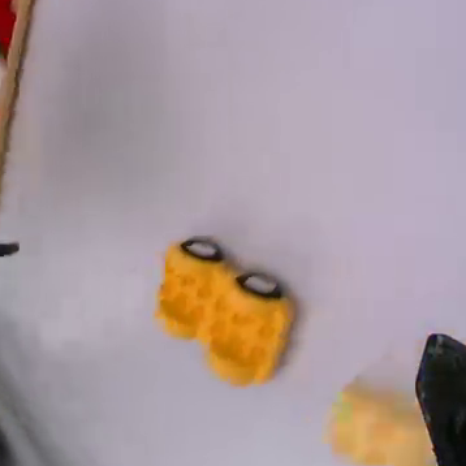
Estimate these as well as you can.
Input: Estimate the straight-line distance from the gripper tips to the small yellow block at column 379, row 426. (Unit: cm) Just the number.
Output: 19.3
